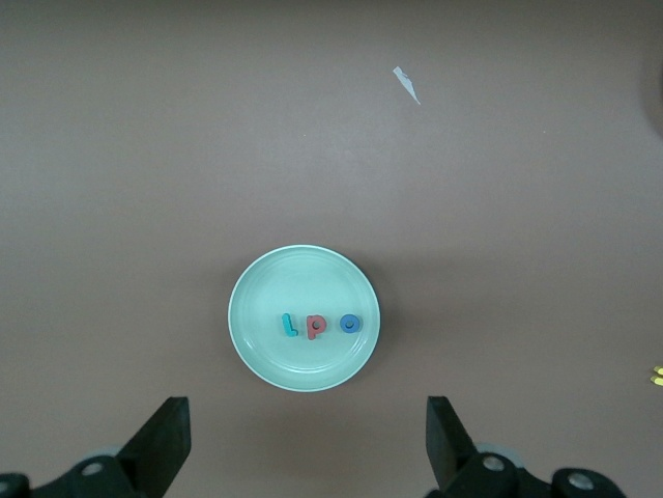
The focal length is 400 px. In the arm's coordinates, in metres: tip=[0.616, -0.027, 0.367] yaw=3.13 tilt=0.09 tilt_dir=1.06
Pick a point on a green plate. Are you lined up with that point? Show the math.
Green plate: at (297, 280)
Spot straight below the gripper: (338, 257)
Gap right in the picture ≈ -0.055 m
Gap up in the picture ≈ -0.034 m
Picture right, in the arm's axes = (cos(yaw), sin(yaw)) = (cos(3.13), sin(3.13)) = (-1.000, 0.012)
Picture up, in the arm's axes = (-sin(yaw), cos(yaw)) = (-0.012, -1.000)
Move = gap right * picture right + gap up * picture up = -0.055 * (-1.000, 0.012) + (-0.034) * (-0.012, -1.000) = (0.055, 0.033) m
Target = tip + move = (0.616, -0.027) + (0.055, 0.033) = (0.671, 0.006) m
Length of the move = sqrt(0.055^2 + 0.033^2) = 0.064 m
Lined up (within 0.02 m)? 0.064 >= 0.02, so no
